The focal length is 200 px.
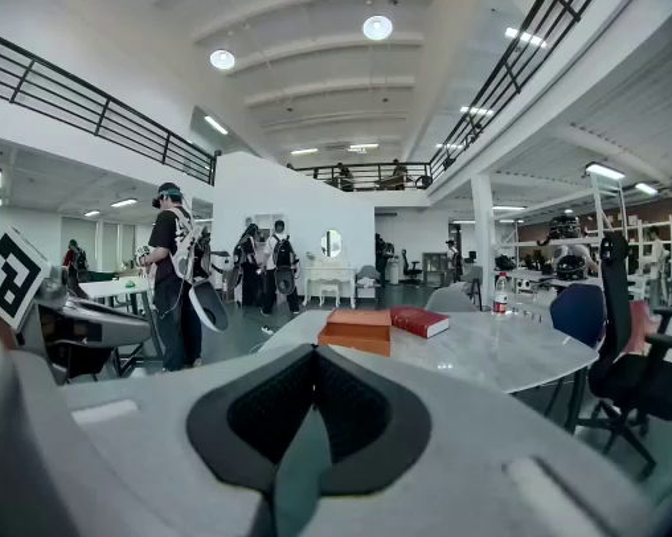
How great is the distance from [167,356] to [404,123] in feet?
29.310

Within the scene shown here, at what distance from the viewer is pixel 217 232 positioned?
4.268 m

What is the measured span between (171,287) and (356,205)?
3.654 m

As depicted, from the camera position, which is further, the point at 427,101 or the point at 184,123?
the point at 427,101

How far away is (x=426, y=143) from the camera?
20.561ft

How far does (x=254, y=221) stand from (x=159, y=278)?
3.191 m

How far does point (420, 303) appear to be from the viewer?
4051 millimetres

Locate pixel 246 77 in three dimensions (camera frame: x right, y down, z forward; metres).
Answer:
(-2.579, -5.680, 3.999)

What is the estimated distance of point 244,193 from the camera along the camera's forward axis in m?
4.140

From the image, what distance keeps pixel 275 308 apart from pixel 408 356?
3.291 metres

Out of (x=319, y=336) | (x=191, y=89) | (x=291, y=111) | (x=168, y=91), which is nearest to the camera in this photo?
(x=319, y=336)

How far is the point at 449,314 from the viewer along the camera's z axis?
1023 mm

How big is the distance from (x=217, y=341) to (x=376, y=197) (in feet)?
16.901

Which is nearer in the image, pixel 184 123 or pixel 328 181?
pixel 184 123

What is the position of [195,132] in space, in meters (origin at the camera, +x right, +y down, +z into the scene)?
(-4.221, -4.038, 4.309)

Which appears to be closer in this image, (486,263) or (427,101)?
(486,263)

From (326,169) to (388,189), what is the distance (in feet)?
7.054

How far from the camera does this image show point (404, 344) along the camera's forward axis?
0.706 m

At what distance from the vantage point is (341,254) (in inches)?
162.15

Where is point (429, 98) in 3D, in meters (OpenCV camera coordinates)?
(2.635, -4.459, 4.017)

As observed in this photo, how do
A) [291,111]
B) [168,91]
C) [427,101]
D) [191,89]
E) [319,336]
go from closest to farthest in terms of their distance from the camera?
[319,336], [168,91], [191,89], [427,101], [291,111]

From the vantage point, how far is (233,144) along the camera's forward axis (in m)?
5.918

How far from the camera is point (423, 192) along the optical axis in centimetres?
534.6
